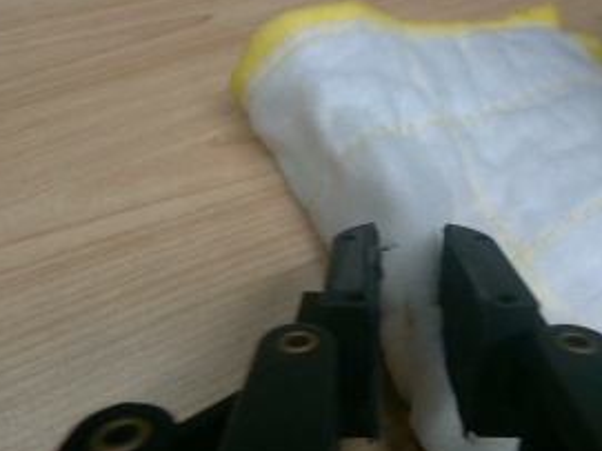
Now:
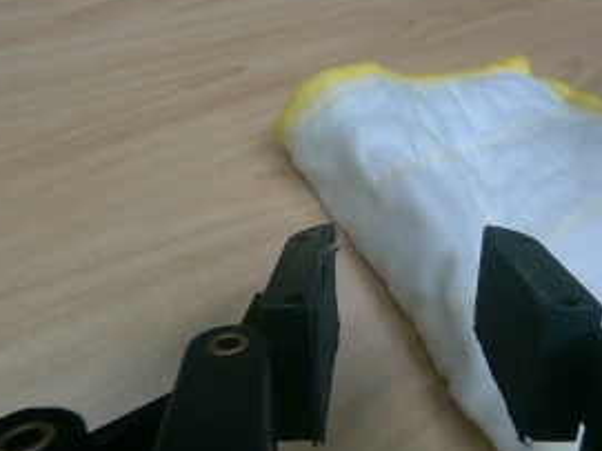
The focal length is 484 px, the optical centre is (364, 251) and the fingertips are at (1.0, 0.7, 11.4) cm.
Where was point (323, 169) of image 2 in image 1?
[281, 134]
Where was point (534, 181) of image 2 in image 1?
[548, 155]
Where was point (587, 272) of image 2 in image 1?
out of view
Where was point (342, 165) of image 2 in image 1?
[302, 129]
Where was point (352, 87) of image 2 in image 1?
[322, 32]
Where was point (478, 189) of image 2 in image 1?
[475, 164]
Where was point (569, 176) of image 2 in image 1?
[593, 150]
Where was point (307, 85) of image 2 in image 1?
[266, 29]
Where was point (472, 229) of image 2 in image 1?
[456, 214]
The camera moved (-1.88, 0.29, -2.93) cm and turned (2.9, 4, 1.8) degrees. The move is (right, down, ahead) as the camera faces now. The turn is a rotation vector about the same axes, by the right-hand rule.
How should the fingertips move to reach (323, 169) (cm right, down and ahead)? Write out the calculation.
In image 1: (281, 134)
Lens distortion: small
Without the rotation = (281, 134) rotated by (-2.9, -4, -1.8) degrees = (244, 161)
Parallax in x = 244 − 323 = -79 px
Pixels from centre = 244 − 364 = -120 px
Depth = (focal length × move right − pixels from centre × move ahead) / parallax = (484 × (-1.88) − (-120) × (-2.93)) / (-79) = (-909.92 − 351.6) / (-79) = -1261.52 / (-79) = 16.0 cm
Right of the camera = (x − centre x) × depth / focal length = (323 − 364) × 16.0 / 484 = -1.4 cm
Down from the camera = (y − centre y) × depth / focal length = (169 − 251) × 16.0 / 484 = -2.7 cm
Offset = (right, down, depth) − fingertips = (-1.4, -2.7, 16.0) − (1.0, 0.7, 11.4) = (-2.4, -3.4, 4.6) cm
Would closing now pinch that exact spot? no
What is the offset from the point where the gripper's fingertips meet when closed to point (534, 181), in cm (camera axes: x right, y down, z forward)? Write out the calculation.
In image 1: (548, 155)
Lens distortion: small
Without the rotation = (548, 155) rotated by (-2.9, -4, -1.8) degrees = (506, 177)
Parallax in x = 506 − 534 = -28 px
Pixels from centre = 506 − 364 = 142 px
Depth = (focal length × move right − pixels from centre × move ahead) / parallax = (484 × (-1.88) − 142 × (-2.93)) / (-28) = (-909.92 − (-416.06)) / (-28) = -493.86 / (-28) = 17.6 cm
Right of the camera = (x − centre x) × depth / focal length = (534 − 364) × 17.6 / 484 = 6.2 cm
Down from the camera = (y − centre y) × depth / focal length = (181 − 251) × 17.6 / 484 = -2.5 cm
Offset = (right, down, depth) − fingertips = (6.2, -2.5, 17.6) − (1.0, 0.7, 11.4) = (5.2, -3.2, 6.2) cm
Would closing now pinch that exact spot? no
